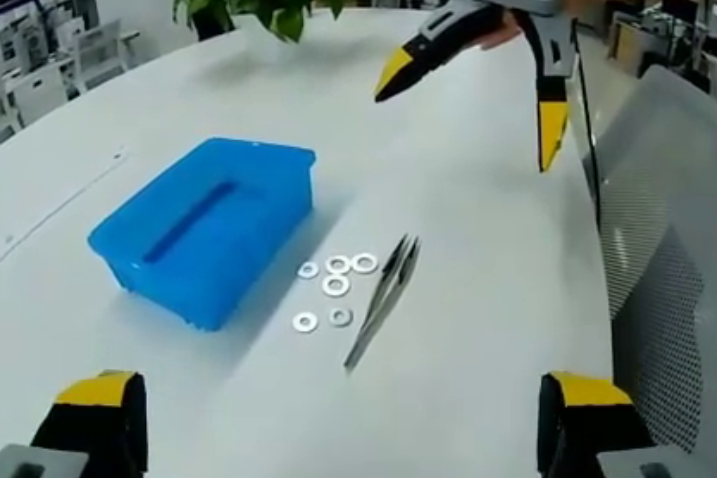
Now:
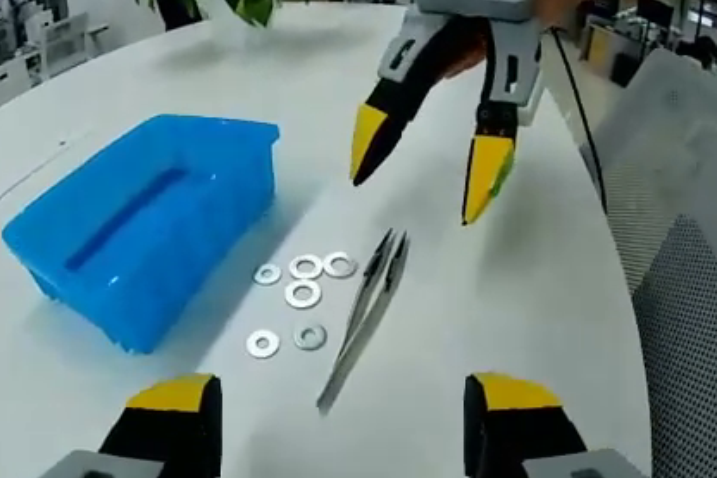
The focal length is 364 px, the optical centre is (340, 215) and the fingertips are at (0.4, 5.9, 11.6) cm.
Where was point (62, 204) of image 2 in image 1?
[139, 212]
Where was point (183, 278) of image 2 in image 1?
[243, 272]
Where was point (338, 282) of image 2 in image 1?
[363, 276]
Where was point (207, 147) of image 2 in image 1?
[255, 167]
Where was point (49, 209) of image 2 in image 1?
[128, 217]
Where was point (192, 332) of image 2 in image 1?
[249, 314]
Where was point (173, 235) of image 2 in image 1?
[234, 239]
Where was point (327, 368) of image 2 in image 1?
[351, 340]
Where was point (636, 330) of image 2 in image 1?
[609, 324]
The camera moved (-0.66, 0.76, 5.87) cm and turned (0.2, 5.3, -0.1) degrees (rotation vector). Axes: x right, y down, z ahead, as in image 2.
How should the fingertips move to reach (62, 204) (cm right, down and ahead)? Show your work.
In image 1: (139, 212)
Lens distortion: too large to triangulate
Depth by eye: about 19.3 cm
Right of the camera: about -18.7 cm
Down from the camera: about -0.7 cm
From the fingertips = (right, down, depth) - fingertips = (-18.7, -0.7, 19.3) - (0.4, 5.9, 11.6) = (-19.1, -6.6, 7.7) cm
Would the fingertips close on that exact spot? no
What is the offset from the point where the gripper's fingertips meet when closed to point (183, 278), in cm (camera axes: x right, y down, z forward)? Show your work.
In image 1: (243, 272)
Lens distortion: too large to triangulate
Depth by eye: about 17.7 cm
Right of the camera: about -8.3 cm
Down from the camera: about 3.3 cm
From the fingertips = (right, down, depth) - fingertips = (-8.3, 3.3, 17.7) - (0.4, 5.9, 11.6) = (-8.7, -2.6, 6.1) cm
Would the fingertips close on that exact spot? no
